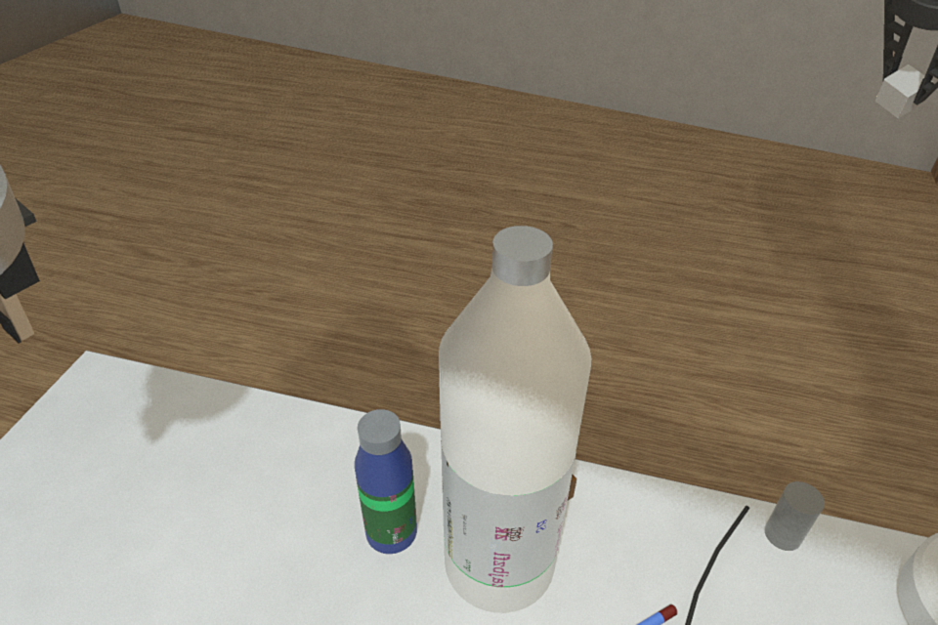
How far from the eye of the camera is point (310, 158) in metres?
2.681

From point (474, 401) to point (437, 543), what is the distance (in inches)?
9.42

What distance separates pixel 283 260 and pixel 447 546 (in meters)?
1.815

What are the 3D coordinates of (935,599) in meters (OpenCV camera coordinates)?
(0.334, 0.205, 0.502)

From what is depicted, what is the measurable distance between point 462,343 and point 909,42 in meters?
2.718

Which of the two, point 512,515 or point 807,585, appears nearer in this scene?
point 512,515

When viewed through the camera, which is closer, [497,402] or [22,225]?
[22,225]

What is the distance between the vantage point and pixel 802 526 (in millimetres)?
544

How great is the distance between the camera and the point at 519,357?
0.365 meters

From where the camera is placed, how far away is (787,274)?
2.175 meters

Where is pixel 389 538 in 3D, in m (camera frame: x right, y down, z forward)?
(-0.062, 0.176, 0.547)

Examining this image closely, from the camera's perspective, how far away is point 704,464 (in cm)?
164.2

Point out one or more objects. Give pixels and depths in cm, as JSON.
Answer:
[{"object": "cylinder", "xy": [793, 516], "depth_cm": 54.0}]

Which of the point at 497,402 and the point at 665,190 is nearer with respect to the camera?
the point at 497,402

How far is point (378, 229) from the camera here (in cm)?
234.0

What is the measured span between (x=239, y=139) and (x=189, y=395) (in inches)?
91.81

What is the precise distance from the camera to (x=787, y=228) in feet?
7.756

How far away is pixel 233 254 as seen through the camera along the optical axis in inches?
87.75
